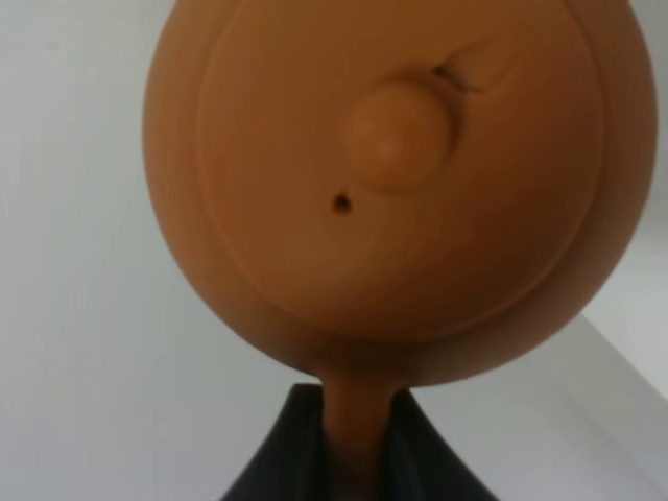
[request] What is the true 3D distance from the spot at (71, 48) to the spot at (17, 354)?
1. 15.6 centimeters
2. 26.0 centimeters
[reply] 1
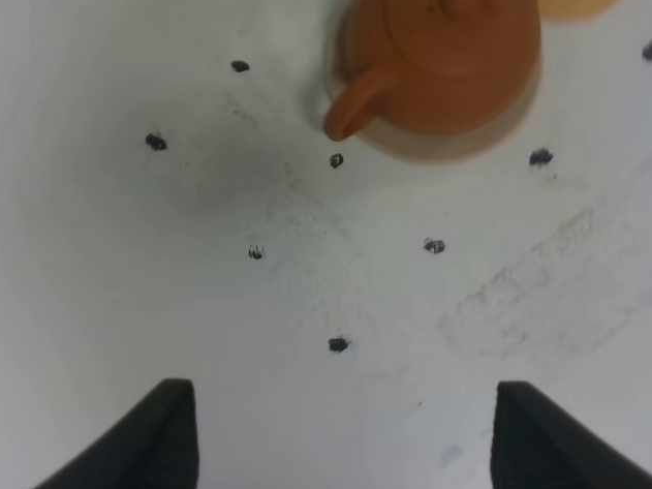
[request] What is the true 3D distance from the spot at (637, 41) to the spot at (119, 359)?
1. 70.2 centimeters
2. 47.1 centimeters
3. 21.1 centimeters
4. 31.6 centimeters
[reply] 4
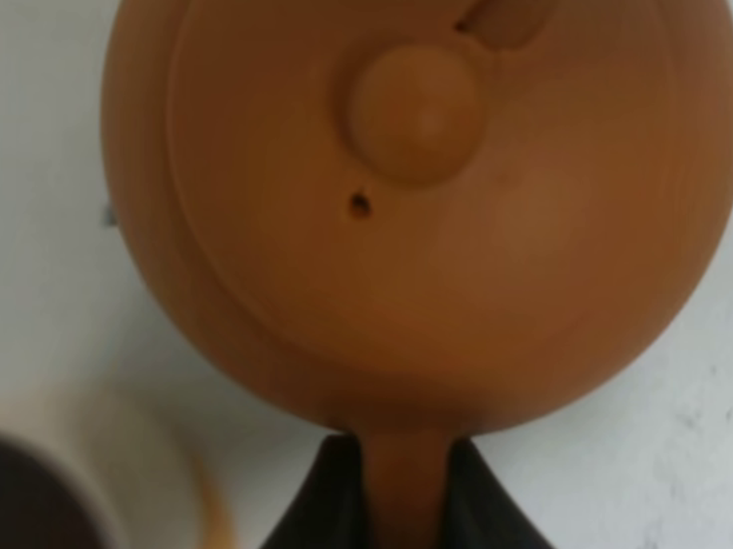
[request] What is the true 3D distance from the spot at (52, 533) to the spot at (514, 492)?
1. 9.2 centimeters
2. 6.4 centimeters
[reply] 1
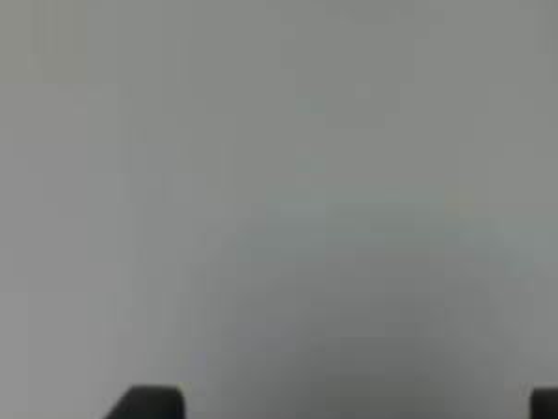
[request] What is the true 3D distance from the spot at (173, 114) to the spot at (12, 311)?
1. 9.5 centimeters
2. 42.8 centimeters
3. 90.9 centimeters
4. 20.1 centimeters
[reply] 1
